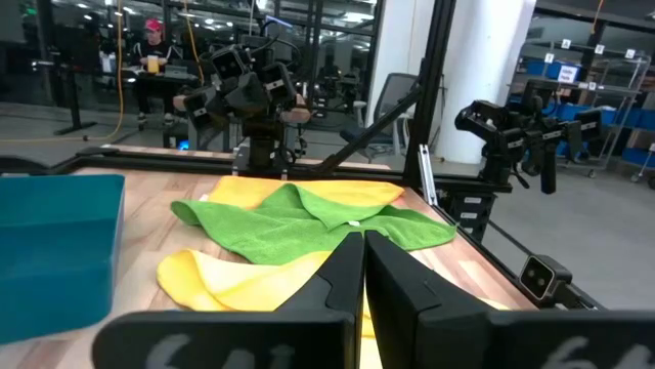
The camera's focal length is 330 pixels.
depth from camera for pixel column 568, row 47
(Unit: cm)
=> 384.1
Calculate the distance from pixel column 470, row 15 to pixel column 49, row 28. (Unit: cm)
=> 409.7
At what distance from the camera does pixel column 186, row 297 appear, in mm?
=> 339
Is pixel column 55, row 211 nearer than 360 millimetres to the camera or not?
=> No
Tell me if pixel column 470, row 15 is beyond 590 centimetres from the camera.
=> No
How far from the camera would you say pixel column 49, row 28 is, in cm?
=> 325.8
